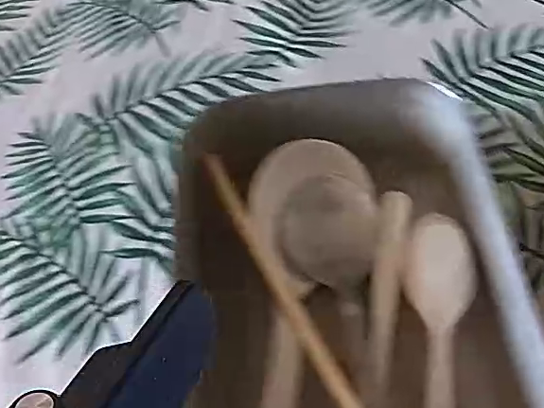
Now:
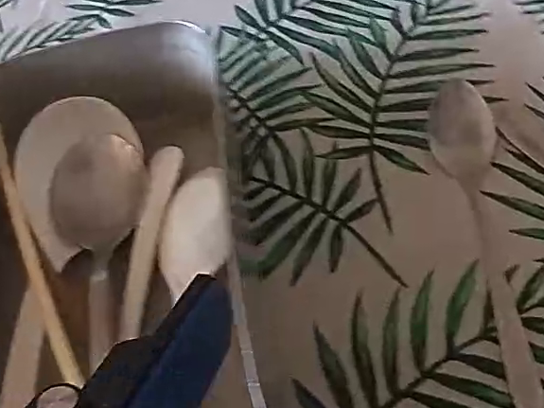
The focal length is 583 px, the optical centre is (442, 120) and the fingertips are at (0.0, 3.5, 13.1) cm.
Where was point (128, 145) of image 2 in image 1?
[361, 188]
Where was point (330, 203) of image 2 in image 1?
out of view
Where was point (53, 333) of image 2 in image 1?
[322, 362]
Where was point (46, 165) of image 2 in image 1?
[274, 200]
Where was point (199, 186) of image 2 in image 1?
[437, 230]
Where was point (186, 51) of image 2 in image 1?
[424, 107]
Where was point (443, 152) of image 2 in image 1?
out of view
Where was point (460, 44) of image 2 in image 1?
out of view
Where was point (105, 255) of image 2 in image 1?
[349, 290]
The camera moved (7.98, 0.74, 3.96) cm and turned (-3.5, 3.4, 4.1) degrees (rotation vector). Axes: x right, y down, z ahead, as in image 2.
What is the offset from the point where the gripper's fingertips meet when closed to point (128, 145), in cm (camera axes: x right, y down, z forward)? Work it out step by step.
Match in image 1: (361, 188)
Lens distortion: too large to triangulate
Estimated depth ≈ 21.2 cm
Right of the camera ≈ -12.8 cm
Down from the camera ≈ 1.0 cm
Offset = (right, down, depth) − fingertips = (-12.8, 1.0, 21.2) − (0.0, 3.5, 13.1) = (-12.8, -2.5, 8.1) cm
Is that point where the fingertips would close? no
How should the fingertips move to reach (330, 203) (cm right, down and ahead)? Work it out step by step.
Match in image 1: out of view, so can't triangulate
Estimated depth ≈ 22.9 cm
Right of the camera = (x − centre x) × depth ÷ focal length = (330 − 442) × 22.9 ÷ 583 = -4.4 cm
Down from the camera = (y − centre y) × depth ÷ focal length = (203 − 120) × 22.9 ÷ 583 = 3.3 cm
Offset = (right, down, depth) − fingertips = (-4.4, 3.3, 22.9) − (0.0, 3.5, 13.1) = (-4.4, -0.2, 9.8) cm
Is that point where the fingertips would close? no
